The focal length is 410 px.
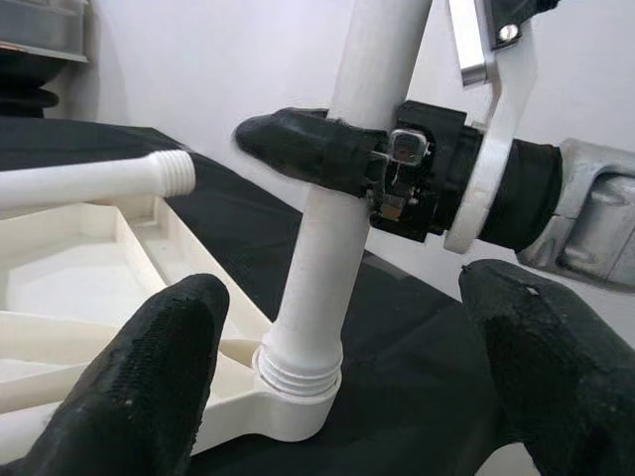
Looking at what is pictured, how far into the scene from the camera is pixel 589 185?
14.2cm

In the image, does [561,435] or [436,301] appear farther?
[436,301]

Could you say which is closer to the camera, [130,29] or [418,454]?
[418,454]

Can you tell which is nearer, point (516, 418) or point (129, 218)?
point (516, 418)

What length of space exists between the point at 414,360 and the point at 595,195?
214 mm

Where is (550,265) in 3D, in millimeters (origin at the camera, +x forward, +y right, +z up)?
(156, 88, -10)

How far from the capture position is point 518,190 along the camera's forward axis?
0.494 ft

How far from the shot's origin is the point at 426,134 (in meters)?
0.150

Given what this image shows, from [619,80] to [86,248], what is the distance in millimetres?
469

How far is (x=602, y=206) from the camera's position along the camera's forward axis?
141 mm

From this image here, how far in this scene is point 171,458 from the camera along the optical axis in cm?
6.7

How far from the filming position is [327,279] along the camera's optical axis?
19.4 centimetres

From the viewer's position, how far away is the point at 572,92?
355mm

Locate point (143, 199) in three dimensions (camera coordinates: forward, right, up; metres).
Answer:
(0.386, -0.174, 0.037)

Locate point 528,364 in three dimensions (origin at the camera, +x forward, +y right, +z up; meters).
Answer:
(0.072, 0.037, -0.023)

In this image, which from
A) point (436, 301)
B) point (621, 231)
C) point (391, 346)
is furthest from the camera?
point (436, 301)

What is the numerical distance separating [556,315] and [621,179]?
10.2 cm

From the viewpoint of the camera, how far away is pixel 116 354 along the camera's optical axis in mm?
65

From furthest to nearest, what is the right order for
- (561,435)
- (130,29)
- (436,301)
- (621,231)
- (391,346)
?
(130,29), (436,301), (391,346), (621,231), (561,435)

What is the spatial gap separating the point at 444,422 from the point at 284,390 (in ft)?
0.405

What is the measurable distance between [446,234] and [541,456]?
99 millimetres

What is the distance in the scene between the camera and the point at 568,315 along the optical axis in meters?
0.068

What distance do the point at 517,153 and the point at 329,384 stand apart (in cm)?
15.0
